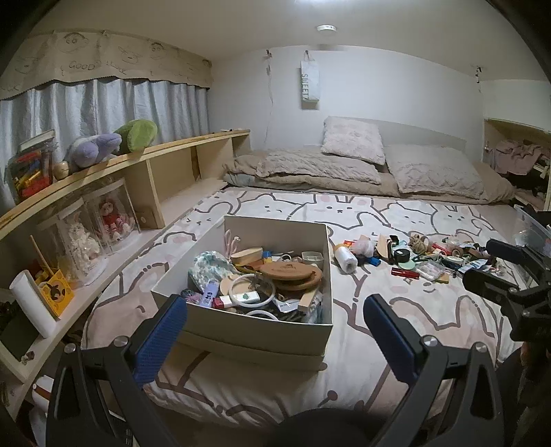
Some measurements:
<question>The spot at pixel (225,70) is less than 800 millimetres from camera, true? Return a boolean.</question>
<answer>False</answer>
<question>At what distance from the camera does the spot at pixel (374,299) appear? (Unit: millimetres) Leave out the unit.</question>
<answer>98</answer>
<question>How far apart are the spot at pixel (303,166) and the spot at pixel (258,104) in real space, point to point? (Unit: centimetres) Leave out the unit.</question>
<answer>68.9</answer>
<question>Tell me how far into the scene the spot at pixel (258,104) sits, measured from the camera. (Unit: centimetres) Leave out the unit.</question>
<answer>130.9</answer>
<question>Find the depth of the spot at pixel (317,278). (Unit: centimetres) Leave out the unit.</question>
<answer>36.9</answer>
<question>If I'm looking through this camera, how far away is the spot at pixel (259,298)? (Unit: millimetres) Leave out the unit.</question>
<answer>366</answer>
